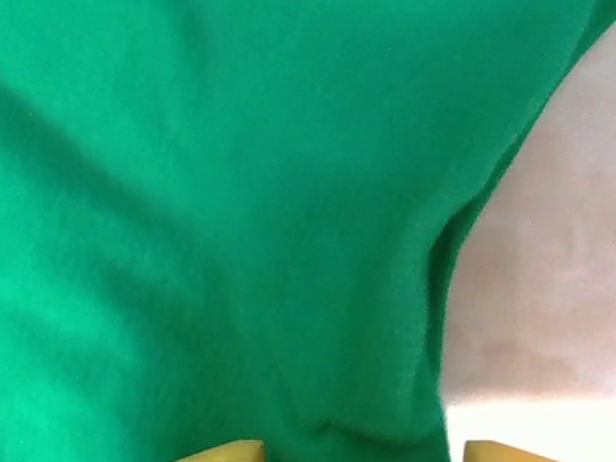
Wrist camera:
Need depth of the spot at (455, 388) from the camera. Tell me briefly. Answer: Close to 4.4 inches.
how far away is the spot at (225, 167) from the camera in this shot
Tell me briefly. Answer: It's 4.2 inches away.
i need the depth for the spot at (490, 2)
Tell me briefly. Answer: About 3.8 inches.
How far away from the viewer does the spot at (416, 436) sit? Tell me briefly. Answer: Close to 4.0 inches.
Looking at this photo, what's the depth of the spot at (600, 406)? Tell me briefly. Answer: I'd say 4.2 inches.
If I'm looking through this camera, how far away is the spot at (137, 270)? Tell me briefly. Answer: 4.4 inches from the camera.
